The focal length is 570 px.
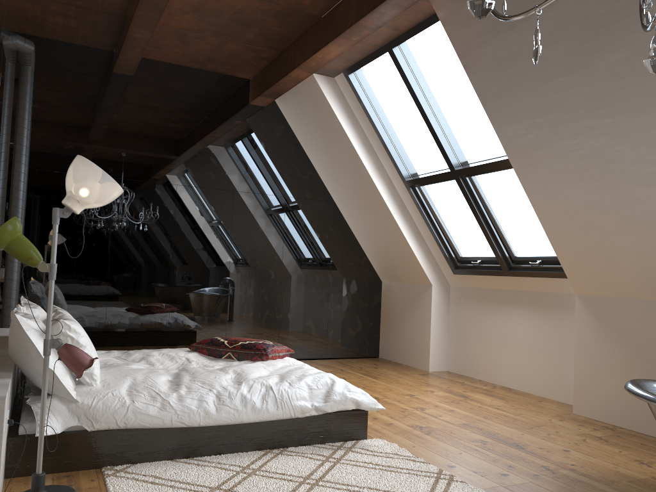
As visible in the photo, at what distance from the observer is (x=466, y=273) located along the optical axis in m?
6.29

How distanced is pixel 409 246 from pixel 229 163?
7.60ft

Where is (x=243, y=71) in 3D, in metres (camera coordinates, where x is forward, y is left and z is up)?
(6.55, 0.97, 2.01)

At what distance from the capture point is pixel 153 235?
20.6 feet

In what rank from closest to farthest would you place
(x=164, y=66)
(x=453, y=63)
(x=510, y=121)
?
(x=510, y=121)
(x=453, y=63)
(x=164, y=66)

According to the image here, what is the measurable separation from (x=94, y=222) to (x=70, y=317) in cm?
274

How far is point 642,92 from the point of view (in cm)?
338

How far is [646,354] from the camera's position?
425 cm

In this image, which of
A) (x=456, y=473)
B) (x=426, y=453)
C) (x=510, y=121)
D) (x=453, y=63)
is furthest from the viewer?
(x=453, y=63)

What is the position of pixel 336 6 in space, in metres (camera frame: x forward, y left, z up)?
(4.82, -0.07, 2.03)

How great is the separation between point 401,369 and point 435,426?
2.46m

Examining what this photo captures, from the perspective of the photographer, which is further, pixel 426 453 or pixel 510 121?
pixel 510 121

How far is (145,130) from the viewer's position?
626 centimetres

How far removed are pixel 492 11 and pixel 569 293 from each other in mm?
3841

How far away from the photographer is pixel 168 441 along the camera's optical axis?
125 inches

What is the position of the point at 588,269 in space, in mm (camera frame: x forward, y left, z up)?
(4557, -2089, -188)

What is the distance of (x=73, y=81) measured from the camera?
5.94 m

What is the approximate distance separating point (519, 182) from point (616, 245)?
107cm

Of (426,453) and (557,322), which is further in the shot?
(557,322)

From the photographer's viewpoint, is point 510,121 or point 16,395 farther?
point 510,121

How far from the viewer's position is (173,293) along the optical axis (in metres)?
6.36

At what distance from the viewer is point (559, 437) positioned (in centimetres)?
401

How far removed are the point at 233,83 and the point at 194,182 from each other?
1284 mm
